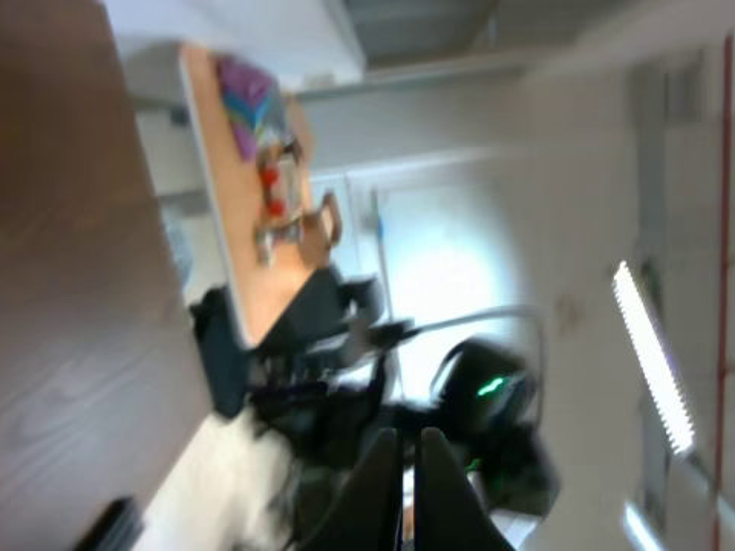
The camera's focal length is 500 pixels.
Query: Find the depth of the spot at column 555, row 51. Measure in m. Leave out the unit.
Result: 2.21
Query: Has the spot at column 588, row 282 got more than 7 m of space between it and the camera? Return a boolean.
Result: False
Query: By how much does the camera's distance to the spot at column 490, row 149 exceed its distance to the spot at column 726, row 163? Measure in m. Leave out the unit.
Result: 0.72
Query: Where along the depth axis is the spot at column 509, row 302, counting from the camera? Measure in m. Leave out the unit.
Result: 3.46
